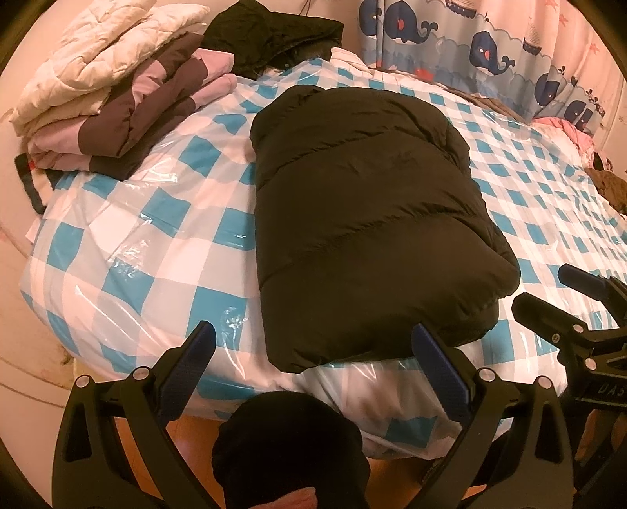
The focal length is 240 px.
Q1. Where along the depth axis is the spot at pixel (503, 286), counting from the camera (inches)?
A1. Roughly 6.0 in.

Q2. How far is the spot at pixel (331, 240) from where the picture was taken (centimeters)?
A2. Looks like 17.8 cm.

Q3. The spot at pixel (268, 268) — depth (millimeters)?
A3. Its depth is about 198 mm.

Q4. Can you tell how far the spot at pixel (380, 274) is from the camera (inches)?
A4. 6.3 in, roughly.

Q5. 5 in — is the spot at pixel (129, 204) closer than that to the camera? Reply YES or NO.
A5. NO

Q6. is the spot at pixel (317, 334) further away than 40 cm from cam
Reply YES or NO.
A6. NO

